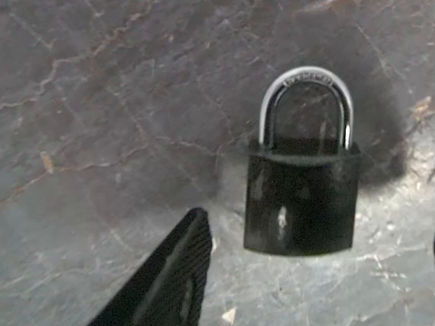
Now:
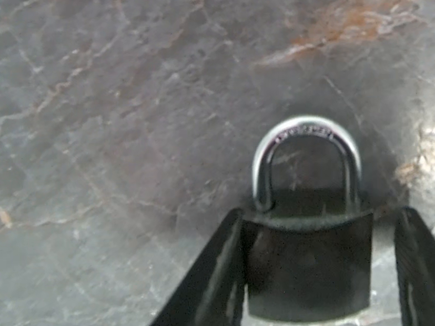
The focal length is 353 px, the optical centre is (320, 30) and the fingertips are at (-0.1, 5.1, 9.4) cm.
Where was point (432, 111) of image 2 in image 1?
out of view
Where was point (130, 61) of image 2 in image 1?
[186, 7]
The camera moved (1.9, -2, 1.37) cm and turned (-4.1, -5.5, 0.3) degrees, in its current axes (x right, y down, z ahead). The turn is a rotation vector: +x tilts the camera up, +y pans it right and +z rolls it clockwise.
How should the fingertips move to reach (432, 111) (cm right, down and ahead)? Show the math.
Same point in image 1: out of view, so can't triangulate
Depth: about 8.9 cm
Right of the camera = (x - centre x) * depth / focal length = (432 - 320) * 8.9 / 353 = 2.8 cm
Down from the camera = (y - centre y) * depth / focal length = (111 - 30) * 8.9 / 353 = 2.0 cm
Offset = (right, down, depth) - fingertips = (2.8, 2.0, 8.9) - (-0.1, 5.1, 9.4) = (2.9, -3.1, -0.5) cm
Between the fingers? no
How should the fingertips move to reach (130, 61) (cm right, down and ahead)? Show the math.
Same point in image 1: (186, 7)
Lens distortion: small
Without the rotation = (186, 7) rotated by (4.1, 5.5, -0.3) degrees = (223, -17)
Parallax in x = 223 - 130 = 93 px
Pixels from centre = 223 - 320 = -97 px
Depth = (focal length * move right - pixels from centre * move ahead) / parallax = (353 * 1.9 - (-97) * 1.37) / 93 = (670.7 - (-132.89)) / 93 = 803.59 / 93 = 8.6 cm
Right of the camera = (x - centre x) * depth / focal length = (130 - 320) * 8.6 / 353 = -4.6 cm
Down from the camera = (y - centre y) * depth / focal length = (61 - 30) * 8.6 / 353 = 0.8 cm
Offset = (right, down, depth) - fingertips = (-4.6, 0.8, 8.6) - (-0.1, 5.1, 9.4) = (-4.5, -4.3, -0.8) cm
Between the fingers? no
